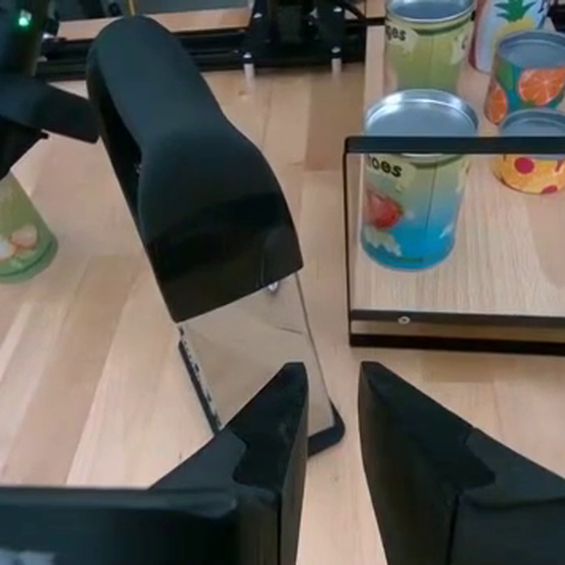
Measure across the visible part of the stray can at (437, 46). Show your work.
True span: about 6.2 cm
Edge pixels: (385, 46), (467, 46)
Span in pixels = 467 - 385 = 82 px
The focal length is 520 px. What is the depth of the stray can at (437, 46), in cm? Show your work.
Depth = focal length * true span / span in pixels = 520 * 6.2 / 82 = 39.3 cm
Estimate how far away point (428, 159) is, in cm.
28.5
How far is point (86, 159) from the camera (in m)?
0.556
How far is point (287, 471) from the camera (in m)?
0.064
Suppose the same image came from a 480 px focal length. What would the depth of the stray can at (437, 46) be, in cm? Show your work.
Depth = focal length * true span / span in pixels = 480 * 6.2 / 82 = 36.3 cm
